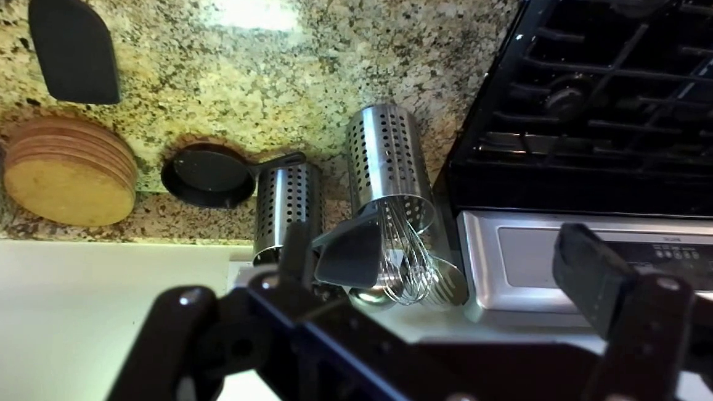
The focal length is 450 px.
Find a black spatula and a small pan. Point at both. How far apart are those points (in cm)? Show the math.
Black spatula: at (70, 35), depth ~ 57.4 cm
Small pan: at (207, 175), depth ~ 80.7 cm
Gap in the image plane ~ 19.2 cm
Depth gap = 80.7 - 57.4 = 23.3 cm
Total distance = sqrt(gap in the image plane**2 + depth gap**2) = sqrt(19.2**2 + 23.3**2) = 30.2 cm
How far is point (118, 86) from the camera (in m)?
0.627
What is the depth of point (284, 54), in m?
0.626
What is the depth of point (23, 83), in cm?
63.8
